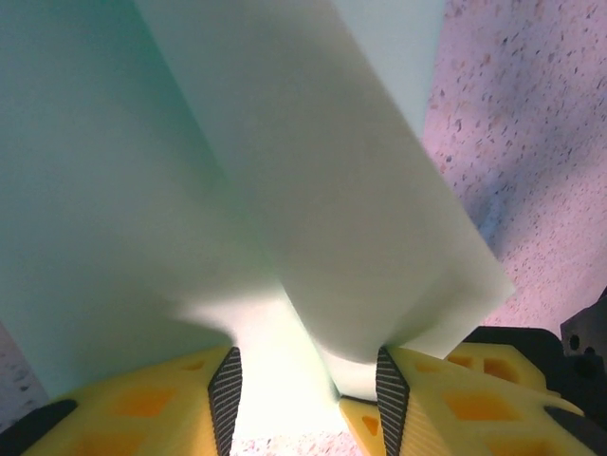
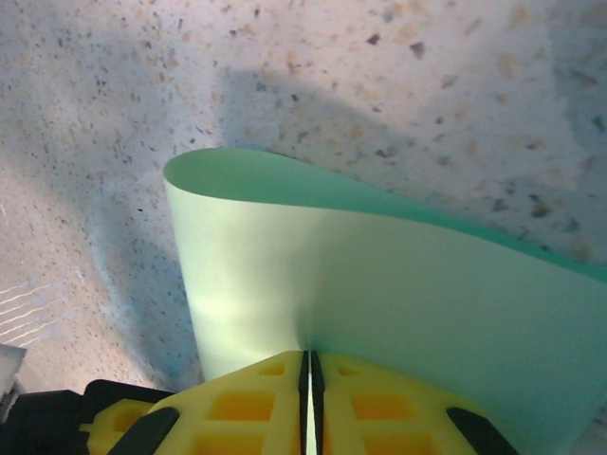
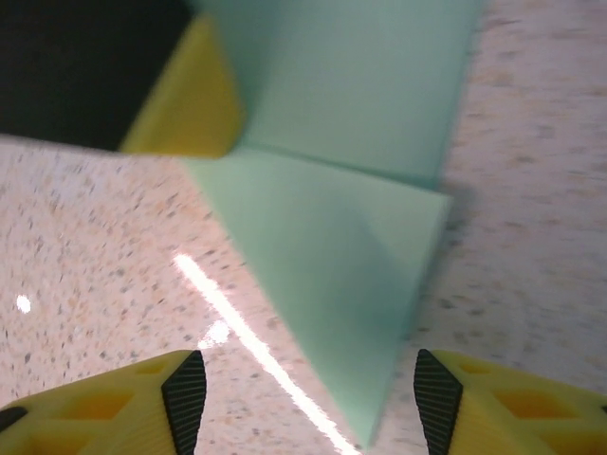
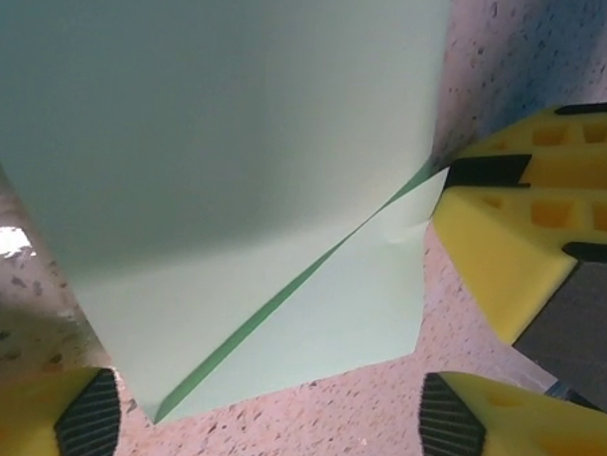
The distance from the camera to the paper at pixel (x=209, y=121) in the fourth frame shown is 8.8cm.
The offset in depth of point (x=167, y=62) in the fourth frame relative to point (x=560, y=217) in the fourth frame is -5.7cm.
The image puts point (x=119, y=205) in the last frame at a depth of 8.2cm.
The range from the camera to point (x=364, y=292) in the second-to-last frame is 13.6cm.
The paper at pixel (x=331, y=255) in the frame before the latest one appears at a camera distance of 14.1cm.
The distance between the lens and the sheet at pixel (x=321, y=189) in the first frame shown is 7.5cm.
